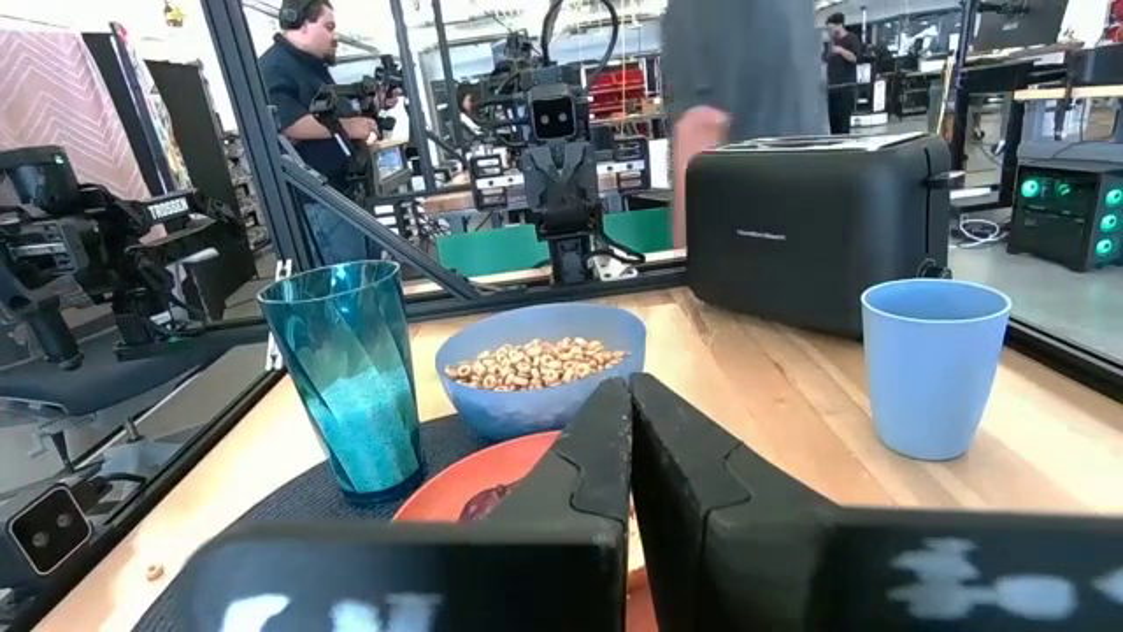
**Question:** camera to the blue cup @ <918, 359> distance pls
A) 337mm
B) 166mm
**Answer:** A

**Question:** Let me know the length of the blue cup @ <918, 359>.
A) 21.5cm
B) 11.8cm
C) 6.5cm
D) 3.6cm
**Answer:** B

